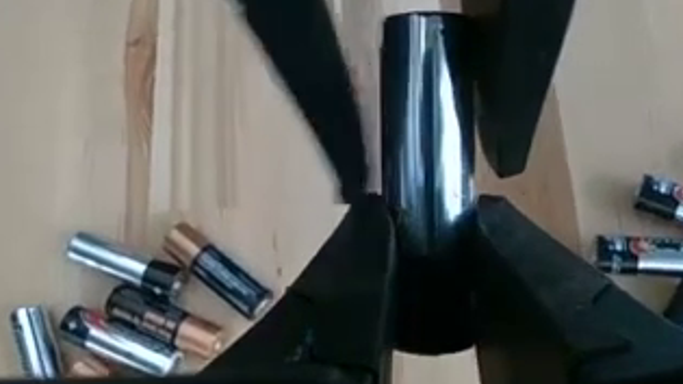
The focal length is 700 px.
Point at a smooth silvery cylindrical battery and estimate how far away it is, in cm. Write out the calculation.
Position in the image: (426, 77)
Endpoints: (424, 13), (433, 351)
Size in pixels = √((433 - 424)² + (351 - 13)²) = 338 px
Physical size ≈ 4.7 cm
Depth = focal length · physical size / size in pixels = 700 · 4.7 / 338 = 9.7 cm
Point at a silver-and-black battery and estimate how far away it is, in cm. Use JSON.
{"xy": [35, 343], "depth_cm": 27.5}
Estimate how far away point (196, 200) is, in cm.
29.7
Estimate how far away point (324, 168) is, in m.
0.29
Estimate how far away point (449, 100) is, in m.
0.10
